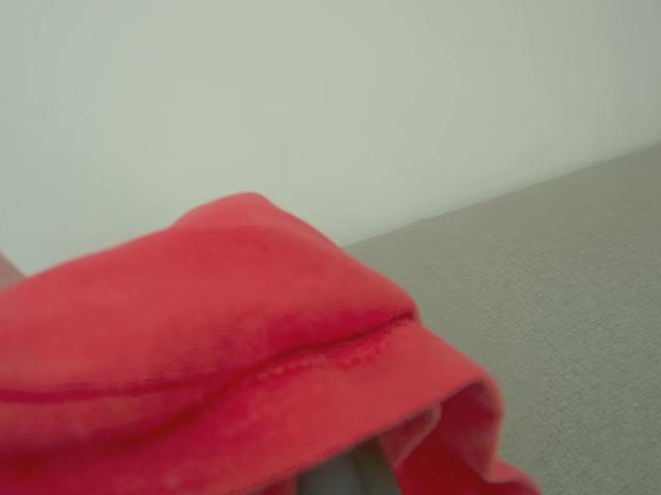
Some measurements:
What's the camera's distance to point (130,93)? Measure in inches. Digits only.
18.0
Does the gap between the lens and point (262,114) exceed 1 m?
nope
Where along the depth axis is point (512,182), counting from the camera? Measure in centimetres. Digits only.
60.2
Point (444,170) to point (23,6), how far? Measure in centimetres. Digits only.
52.6
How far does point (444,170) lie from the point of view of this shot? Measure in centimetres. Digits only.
65.2
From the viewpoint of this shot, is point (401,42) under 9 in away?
nope
